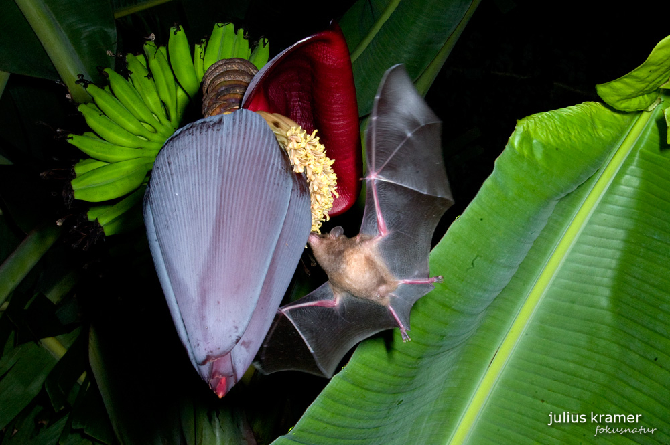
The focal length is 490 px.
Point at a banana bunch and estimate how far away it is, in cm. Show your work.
Location: (144, 118)
Endpoints: (84, 200), (216, 23)
Apparent size = sqrt((216 - 84)**2 + (200 - 23)**2) = 221 px
Physical size ~ 17.6 cm
Depth = focal length * physical size / apparent size = 490 * 17.6 / 221 = 39.0 cm
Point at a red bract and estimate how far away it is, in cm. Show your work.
Location: (317, 102)
Endpoints: (293, 45), (357, 197)
Apparent size = sqrt((357 - 293)**2 + (197 - 45)**2) = 165 px
Physical size ~ 10.4 cm
Depth = focal length * physical size / apparent size = 490 * 10.4 / 165 = 30.9 cm
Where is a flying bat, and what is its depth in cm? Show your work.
Location: (378, 247)
Endpoints: (313, 373), (429, 108)
Apparent size = sqrt((429 - 313)**2 + (373 - 108)**2) = 289 px
Physical size ~ 19.2 cm
Depth = focal length * physical size / apparent size = 490 * 19.2 / 289 = 32.6 cm
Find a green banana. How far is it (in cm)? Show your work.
Location: (108, 148)
Endpoints: (68, 140), (154, 157)
Apparent size = sqrt((154 - 68)**2 + (157 - 140)**2) = 88 px
Physical size ~ 6.6 cm
Depth = focal length * physical size / apparent size = 490 * 6.6 / 88 = 36.8 cm
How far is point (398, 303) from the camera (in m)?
0.306
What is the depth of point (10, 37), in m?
0.413
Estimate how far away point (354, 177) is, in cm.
34.5
